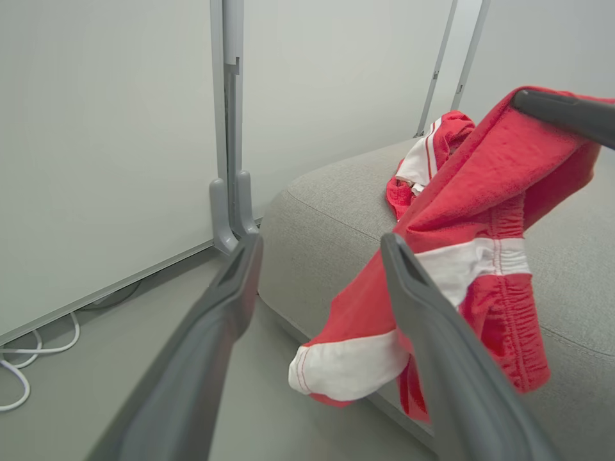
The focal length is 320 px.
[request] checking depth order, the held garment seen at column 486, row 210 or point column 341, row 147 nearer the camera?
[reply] held garment seen at column 486, row 210
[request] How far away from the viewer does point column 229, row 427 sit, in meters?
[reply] 0.526
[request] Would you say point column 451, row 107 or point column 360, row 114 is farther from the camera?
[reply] point column 451, row 107
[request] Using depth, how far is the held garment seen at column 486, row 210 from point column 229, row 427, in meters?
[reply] 0.545
